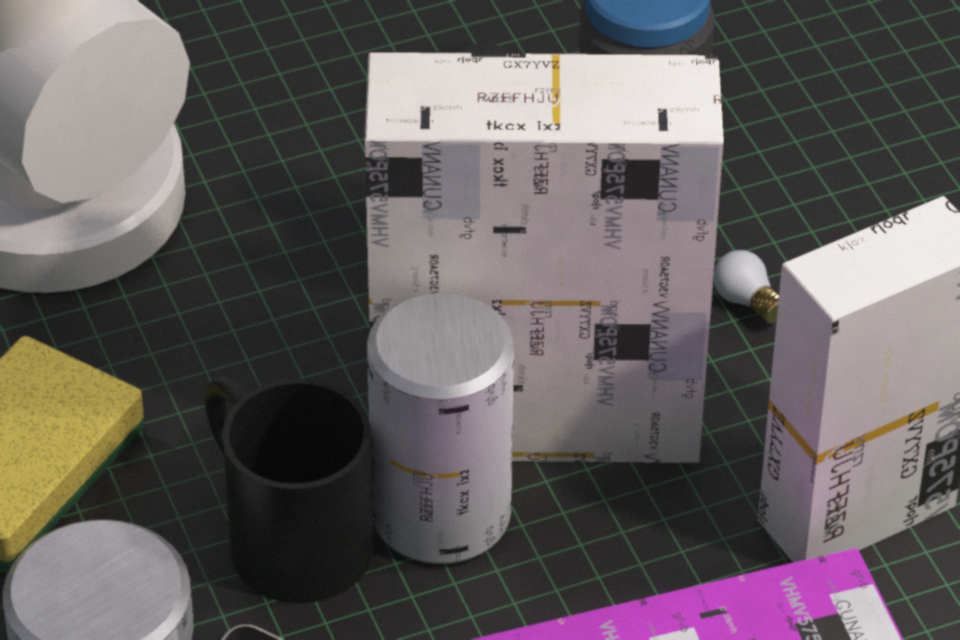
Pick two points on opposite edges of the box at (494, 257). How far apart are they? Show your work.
Real size: about 15.6 cm
Endpoints: (368, 256), (713, 259)
Size in the image = sqrt((713 - 368)^2 + (259 - 256)^2) = 345 px
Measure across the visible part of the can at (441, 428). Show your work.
Real size: about 6.4 cm
Endpoints: (370, 428), (511, 428)
Size in the image = 511 - 370 = 141 px
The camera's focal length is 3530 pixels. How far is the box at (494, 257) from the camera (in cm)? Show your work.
Distance = focal length * real size / size in the image = 3530 * 15.6 / 345 = 159.6 cm
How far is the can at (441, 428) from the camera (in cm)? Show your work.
Distance = focal length * real size / size in the image = 3530 * 6.4 / 141 = 160.2 cm
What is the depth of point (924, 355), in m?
1.581
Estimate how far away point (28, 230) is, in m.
1.758
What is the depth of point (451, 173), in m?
1.561
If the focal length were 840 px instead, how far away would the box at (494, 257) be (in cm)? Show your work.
Distance = focal length * real size / size in the image = 840 * 15.6 / 345 = 38.0 cm
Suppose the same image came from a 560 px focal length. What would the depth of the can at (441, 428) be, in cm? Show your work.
Distance = focal length * real size / size in the image = 560 * 6.4 / 141 = 25.4 cm
